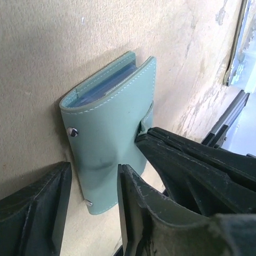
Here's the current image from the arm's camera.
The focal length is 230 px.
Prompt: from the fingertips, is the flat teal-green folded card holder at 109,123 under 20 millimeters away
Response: No

